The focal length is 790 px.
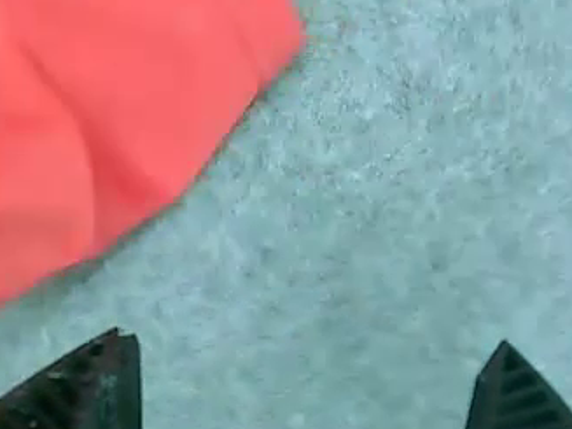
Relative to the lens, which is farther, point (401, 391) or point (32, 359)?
point (401, 391)

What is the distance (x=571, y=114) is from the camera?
1.080ft

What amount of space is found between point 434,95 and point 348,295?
0.081 meters

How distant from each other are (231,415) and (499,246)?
0.128 m

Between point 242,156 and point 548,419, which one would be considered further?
point 242,156

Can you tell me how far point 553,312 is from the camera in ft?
1.166

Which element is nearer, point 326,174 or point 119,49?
point 119,49

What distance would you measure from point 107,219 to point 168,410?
8.0cm

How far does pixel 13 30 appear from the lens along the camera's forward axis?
23.5cm

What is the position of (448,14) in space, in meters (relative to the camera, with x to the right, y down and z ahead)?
(0.057, -0.070, 0.294)

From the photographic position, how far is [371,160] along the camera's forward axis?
0.299 meters

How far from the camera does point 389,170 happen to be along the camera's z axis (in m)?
0.303

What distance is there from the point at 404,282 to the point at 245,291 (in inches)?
2.65

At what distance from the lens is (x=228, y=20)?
0.858 ft

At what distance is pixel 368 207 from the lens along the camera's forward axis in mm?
304

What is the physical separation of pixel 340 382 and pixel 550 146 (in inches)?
4.90

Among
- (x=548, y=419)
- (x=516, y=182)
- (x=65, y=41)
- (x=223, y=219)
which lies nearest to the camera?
(x=548, y=419)

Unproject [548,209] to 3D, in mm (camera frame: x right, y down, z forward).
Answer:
(105, -2, 338)

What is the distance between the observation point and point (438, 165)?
311mm

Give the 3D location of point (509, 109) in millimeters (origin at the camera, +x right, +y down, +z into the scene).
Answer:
(84, -40, 317)

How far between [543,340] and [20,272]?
0.225 meters

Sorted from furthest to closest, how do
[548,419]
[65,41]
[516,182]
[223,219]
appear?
[516,182]
[223,219]
[65,41]
[548,419]

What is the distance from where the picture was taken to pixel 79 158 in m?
0.254
